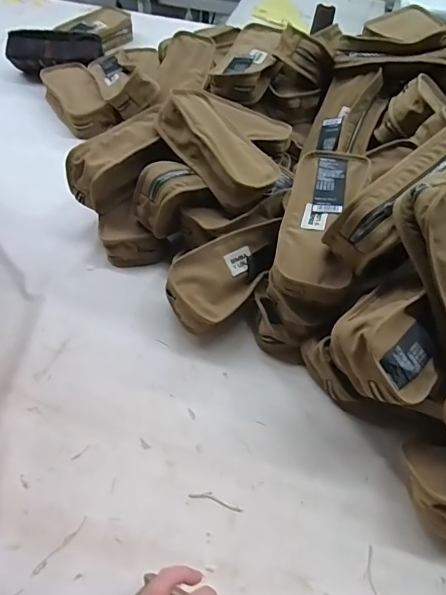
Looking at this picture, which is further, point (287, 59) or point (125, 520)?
point (287, 59)

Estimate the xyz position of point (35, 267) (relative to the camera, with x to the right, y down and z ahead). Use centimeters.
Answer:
(-26.1, -4.1, 62.9)

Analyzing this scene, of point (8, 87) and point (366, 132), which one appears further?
point (8, 87)

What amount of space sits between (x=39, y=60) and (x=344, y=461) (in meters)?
0.918

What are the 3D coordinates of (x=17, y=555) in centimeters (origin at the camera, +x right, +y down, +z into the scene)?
(-18.7, 23.5, 41.2)

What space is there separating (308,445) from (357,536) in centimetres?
9.6

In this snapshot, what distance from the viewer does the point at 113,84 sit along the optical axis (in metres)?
0.830

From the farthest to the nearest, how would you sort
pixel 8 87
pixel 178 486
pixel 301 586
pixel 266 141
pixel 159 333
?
pixel 8 87 > pixel 266 141 > pixel 159 333 > pixel 178 486 > pixel 301 586

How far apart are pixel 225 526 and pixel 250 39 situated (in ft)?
2.544

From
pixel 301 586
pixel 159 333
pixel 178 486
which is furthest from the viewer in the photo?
pixel 159 333

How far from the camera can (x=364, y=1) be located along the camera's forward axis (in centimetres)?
172.2

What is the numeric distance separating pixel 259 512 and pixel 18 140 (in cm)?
78.5

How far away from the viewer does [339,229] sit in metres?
0.439

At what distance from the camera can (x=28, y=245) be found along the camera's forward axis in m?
0.660

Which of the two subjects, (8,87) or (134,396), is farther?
(8,87)

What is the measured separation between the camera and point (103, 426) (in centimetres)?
49.6

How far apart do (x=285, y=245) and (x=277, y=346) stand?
0.432 feet

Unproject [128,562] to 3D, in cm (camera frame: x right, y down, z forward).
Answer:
(-8.7, 24.4, 41.6)

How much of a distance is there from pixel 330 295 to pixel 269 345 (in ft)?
0.357

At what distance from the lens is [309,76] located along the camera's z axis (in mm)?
759

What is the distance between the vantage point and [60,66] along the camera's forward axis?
2.881 ft

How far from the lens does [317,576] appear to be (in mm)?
415

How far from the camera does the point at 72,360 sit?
21.69 inches
